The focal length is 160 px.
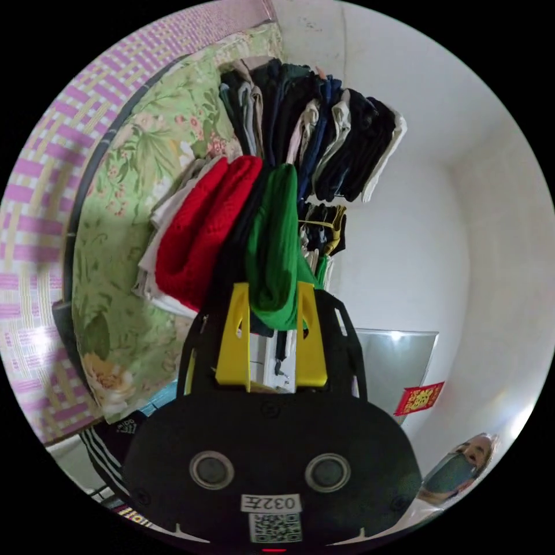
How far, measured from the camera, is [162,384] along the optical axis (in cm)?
21.0

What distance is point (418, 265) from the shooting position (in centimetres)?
127.8

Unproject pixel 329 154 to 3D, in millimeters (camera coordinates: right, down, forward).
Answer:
(146, -368, 365)

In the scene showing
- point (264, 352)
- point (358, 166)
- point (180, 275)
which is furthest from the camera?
point (264, 352)

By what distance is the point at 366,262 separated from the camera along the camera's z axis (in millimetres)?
1474

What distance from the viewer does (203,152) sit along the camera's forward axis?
0.688 feet

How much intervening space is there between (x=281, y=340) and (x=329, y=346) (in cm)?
132.3

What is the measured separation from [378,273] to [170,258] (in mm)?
1690

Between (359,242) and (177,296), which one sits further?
(359,242)

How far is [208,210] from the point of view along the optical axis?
0.165m

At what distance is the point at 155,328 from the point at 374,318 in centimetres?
168.0

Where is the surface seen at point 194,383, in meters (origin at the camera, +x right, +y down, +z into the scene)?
(-0.037, 0.043, 0.057)

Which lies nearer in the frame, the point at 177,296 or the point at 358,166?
the point at 177,296

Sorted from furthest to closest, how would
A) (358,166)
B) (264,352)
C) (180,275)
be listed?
(264,352) > (358,166) > (180,275)

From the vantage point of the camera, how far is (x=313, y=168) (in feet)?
1.377

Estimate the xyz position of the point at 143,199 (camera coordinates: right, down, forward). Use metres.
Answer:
(-0.161, -0.100, 0.138)

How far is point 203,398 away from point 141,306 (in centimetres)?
17.3

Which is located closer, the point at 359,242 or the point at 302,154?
the point at 302,154

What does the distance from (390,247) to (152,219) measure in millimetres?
1802

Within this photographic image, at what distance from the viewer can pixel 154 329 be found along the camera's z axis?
172 millimetres

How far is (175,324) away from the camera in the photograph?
0.694ft

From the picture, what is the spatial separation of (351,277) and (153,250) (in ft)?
5.325

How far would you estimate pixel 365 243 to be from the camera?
148.0 cm
